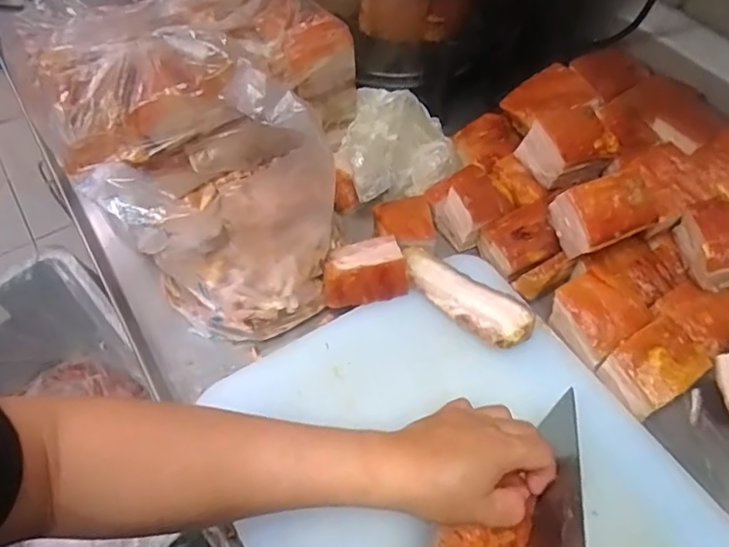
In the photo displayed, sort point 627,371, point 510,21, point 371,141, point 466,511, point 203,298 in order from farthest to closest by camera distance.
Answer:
point 510,21 → point 371,141 → point 203,298 → point 627,371 → point 466,511

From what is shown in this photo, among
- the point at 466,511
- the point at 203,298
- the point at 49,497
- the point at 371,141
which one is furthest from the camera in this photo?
the point at 371,141

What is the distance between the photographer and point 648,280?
1.917ft

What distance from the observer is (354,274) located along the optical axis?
0.56m

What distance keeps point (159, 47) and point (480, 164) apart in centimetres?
36.4

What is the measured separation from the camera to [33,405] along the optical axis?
1.112ft

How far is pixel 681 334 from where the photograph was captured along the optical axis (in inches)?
21.30

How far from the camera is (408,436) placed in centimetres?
41.3

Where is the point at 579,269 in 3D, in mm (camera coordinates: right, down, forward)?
(230, -5, 603)

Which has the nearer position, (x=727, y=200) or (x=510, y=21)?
(x=727, y=200)

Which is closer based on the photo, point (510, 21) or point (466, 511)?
point (466, 511)

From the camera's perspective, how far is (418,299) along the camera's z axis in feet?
1.89

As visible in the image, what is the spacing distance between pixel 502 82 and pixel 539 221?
0.28m

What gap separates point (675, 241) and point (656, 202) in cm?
5.3

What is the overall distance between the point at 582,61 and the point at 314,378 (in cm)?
51.0

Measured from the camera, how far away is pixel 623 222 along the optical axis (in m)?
0.54

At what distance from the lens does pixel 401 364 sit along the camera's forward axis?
537mm

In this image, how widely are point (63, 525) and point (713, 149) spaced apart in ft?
2.21

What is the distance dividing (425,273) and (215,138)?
0.26 m

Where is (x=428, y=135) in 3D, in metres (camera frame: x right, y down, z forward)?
(0.079, -0.171, 0.700)

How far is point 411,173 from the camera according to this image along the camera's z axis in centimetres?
65.0

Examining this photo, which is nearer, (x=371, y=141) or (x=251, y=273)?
(x=251, y=273)

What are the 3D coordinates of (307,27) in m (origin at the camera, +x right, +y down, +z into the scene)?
(-0.062, -0.270, 0.620)
